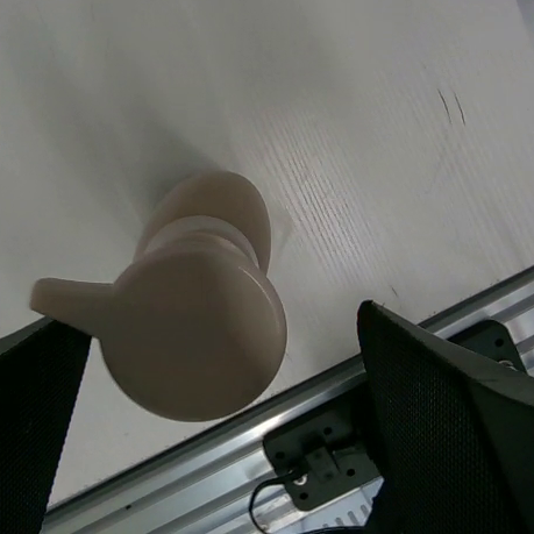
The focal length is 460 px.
**How far left or right should I steer the arm to line up with the beige bottle at (190,353)? Use cm.**
Left by 0.9 cm.

